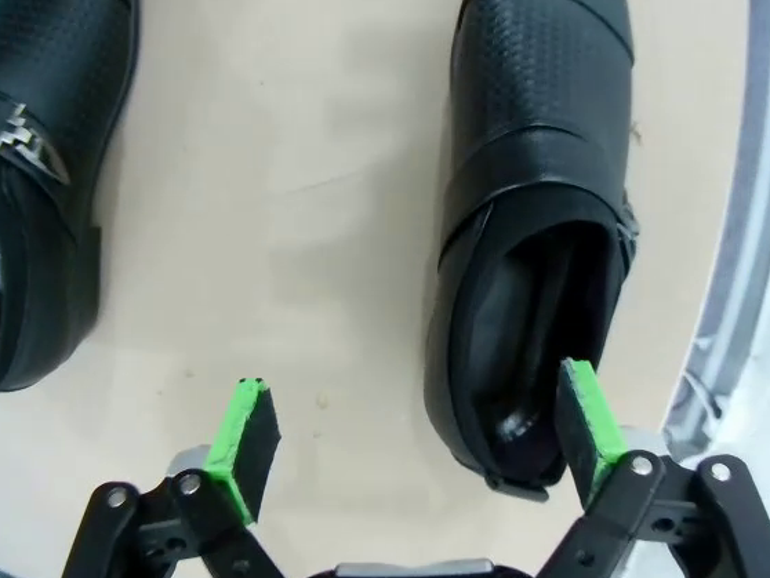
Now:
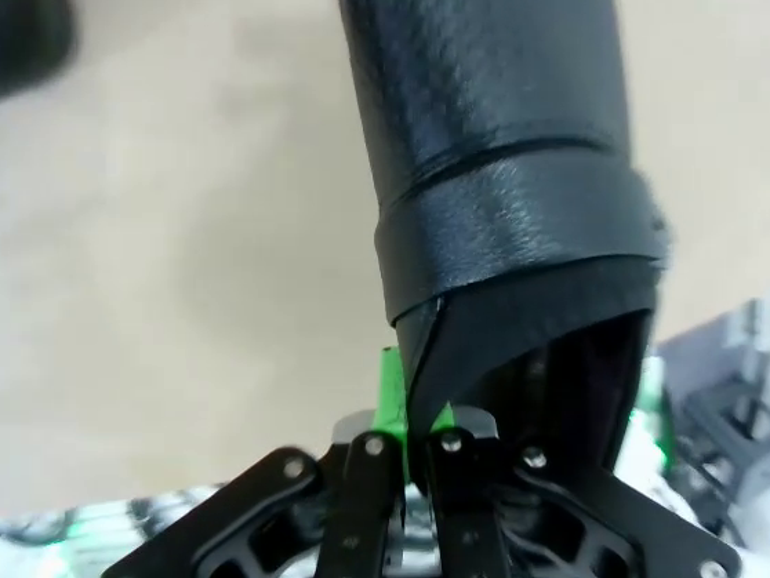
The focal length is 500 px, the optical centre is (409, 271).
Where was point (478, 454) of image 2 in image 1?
on the gripper
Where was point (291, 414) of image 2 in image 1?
[45, 567]
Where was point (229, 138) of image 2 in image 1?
[13, 422]
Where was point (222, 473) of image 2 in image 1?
[4, 568]
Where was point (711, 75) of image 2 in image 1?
[423, 525]
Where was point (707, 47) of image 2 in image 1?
[427, 505]
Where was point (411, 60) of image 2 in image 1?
moved
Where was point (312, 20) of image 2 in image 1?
[63, 382]
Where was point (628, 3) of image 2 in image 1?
[336, 459]
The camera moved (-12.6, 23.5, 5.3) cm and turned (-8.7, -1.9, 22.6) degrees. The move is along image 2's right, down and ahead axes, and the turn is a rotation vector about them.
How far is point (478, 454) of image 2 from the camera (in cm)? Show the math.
Match in image 1: it moves with the camera, so can't triangulate
Depth by eye ~ 10.0 cm
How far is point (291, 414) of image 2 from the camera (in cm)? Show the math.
Match in image 1: (45, 567)
Lens distortion: too large to triangulate
Depth by eye ~ 31.4 cm
